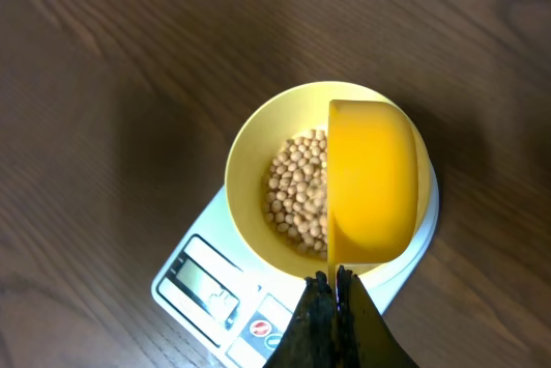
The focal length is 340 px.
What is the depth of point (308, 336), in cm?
6.3
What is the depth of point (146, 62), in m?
0.323
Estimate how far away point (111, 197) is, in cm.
29.5
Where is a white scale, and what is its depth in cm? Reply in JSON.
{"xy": [225, 293], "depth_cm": 24.9}
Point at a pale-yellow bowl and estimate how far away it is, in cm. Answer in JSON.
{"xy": [293, 113], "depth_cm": 22.2}
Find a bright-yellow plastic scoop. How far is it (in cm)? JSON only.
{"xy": [372, 153], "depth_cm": 10.5}
